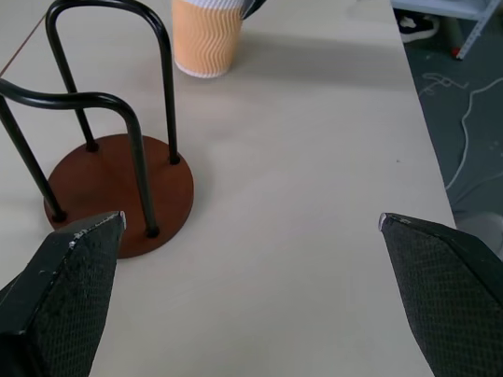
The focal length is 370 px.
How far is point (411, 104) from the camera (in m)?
0.332
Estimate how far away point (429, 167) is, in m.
0.289
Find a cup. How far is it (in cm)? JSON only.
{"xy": [205, 5], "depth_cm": 26.3}
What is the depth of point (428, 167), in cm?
28.9
